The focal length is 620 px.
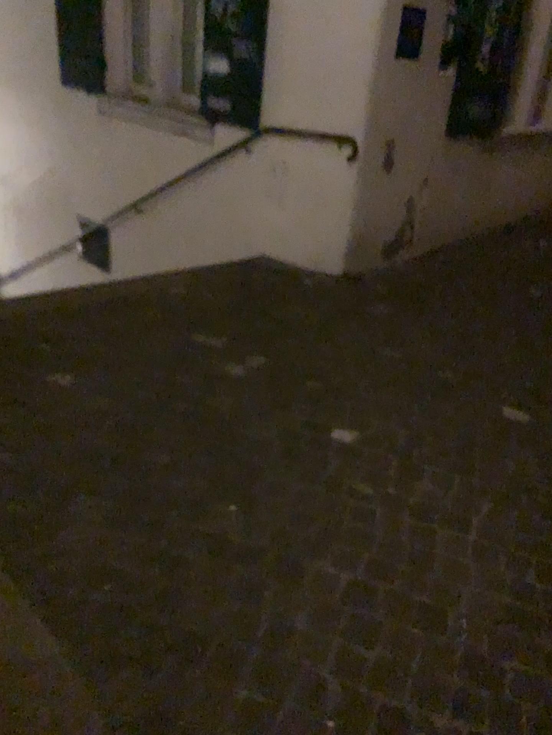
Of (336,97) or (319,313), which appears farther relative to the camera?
(336,97)

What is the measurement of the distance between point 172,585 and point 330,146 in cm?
302

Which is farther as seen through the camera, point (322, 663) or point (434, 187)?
point (434, 187)

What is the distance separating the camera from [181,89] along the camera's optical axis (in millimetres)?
4609

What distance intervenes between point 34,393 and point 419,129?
314 cm

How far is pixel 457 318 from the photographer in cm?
360

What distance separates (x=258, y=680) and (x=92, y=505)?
778 millimetres

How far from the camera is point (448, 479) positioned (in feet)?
7.13

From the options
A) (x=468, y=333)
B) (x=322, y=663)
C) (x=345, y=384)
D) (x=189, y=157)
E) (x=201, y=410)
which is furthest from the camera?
(x=189, y=157)

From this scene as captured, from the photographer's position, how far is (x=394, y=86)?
3842mm

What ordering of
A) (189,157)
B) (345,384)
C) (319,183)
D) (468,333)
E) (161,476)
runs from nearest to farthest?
(161,476)
(345,384)
(468,333)
(319,183)
(189,157)

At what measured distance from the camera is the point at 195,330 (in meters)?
3.17

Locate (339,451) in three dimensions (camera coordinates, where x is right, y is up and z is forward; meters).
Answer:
(0.24, -0.34, 2.27)

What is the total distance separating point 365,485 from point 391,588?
454 millimetres

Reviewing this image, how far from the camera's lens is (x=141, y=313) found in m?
3.34

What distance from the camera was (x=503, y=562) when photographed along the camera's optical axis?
1.83 metres

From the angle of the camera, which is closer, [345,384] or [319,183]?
[345,384]

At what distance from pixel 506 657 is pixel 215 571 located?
2.52 ft

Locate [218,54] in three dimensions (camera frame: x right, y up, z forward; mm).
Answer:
(-388, 2101, 4250)

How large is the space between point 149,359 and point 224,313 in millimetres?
698

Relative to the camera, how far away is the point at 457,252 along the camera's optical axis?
488cm

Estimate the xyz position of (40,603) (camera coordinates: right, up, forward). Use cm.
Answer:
(-60, -62, 157)

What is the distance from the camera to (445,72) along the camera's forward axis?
13.7 ft
